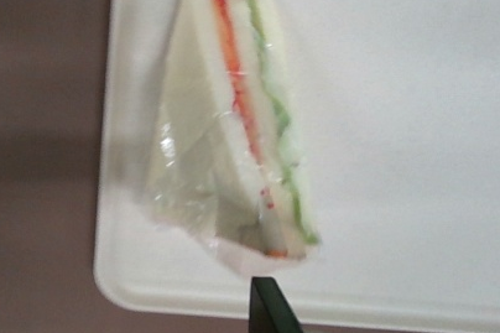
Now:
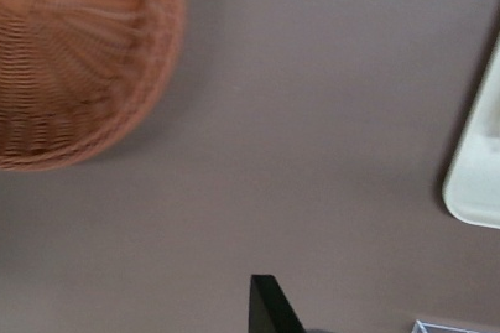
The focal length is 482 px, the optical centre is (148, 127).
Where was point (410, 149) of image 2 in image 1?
[49, 221]
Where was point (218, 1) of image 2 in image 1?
out of view
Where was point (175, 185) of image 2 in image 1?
out of view
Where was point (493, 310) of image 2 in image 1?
out of view
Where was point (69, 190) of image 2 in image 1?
out of view
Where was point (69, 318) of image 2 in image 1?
out of view
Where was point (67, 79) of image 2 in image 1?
out of view
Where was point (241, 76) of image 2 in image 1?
out of view
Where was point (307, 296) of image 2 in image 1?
out of view
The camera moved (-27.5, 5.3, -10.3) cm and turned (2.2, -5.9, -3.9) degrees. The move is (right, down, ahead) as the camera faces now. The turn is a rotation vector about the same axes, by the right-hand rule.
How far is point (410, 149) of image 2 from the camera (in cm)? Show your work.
Same point in image 1: (49, 221)
Lens distortion: small
With the camera's turn undone = (49, 221) rotated by (-2.2, 5.9, 3.9) degrees = (93, 233)
Parallax in x = 93 − 410 = -317 px
Pixels from centre = 93 − 148 = -55 px
Depth = (focal length × move right − pixels from centre × move ahead) / parallax = (482 × (-27.5) − (-55) × (-10.3)) / (-317) = (-13255 − 566.5) / (-317) = -13821.5 / (-317) = 43.6 cm
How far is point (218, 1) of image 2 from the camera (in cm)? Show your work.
Same point in image 1: out of view, so can't triangulate
Estimated depth ≈ 41.1 cm
